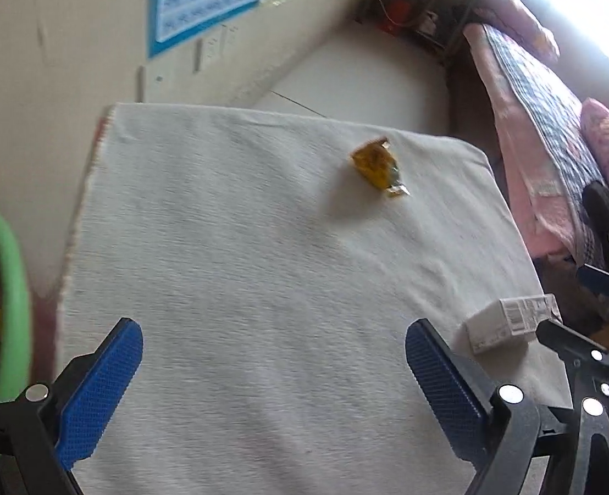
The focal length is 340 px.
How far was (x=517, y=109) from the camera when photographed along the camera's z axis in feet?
2.485

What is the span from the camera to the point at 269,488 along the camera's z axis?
190 mm

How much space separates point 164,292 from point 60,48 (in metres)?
0.338

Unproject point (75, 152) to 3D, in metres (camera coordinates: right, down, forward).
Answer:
(-0.351, -0.144, 0.417)

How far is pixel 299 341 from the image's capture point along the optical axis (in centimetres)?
25.4

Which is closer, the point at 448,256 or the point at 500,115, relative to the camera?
the point at 448,256

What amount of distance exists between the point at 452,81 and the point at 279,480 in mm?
2057

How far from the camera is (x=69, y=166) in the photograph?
42.1 cm

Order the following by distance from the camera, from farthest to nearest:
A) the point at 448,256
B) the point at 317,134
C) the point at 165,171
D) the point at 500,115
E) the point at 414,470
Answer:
the point at 500,115
the point at 317,134
the point at 448,256
the point at 165,171
the point at 414,470

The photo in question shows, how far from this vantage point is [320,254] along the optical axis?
300 millimetres

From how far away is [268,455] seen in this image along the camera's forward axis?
0.203m

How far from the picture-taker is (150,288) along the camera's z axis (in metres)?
0.235

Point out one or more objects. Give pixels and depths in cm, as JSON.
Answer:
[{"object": "small white box", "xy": [508, 323], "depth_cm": 26.0}, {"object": "yellow wrapper", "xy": [377, 166], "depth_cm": 35.0}, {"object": "table", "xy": [253, 279], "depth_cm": 26.8}]

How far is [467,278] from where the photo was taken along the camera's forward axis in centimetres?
34.4

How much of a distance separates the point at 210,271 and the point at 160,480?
166 millimetres

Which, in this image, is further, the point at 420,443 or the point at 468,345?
the point at 468,345

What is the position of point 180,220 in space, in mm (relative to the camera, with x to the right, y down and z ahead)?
(-105, -23, 272)

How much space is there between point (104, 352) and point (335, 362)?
20.0cm
